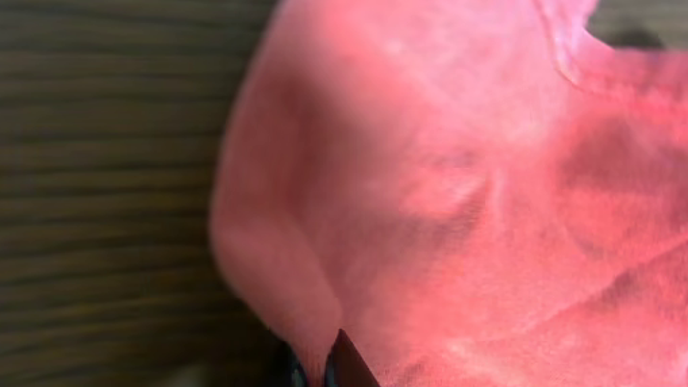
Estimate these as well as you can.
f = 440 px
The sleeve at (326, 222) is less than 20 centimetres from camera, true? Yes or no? Yes.
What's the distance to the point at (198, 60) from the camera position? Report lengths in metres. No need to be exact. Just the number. 0.10
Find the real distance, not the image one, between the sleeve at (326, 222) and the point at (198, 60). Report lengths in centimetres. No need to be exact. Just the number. 5
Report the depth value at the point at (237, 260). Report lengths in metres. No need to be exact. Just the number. 0.10
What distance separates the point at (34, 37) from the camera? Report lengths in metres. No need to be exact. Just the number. 0.08
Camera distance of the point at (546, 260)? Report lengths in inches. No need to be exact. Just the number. 5
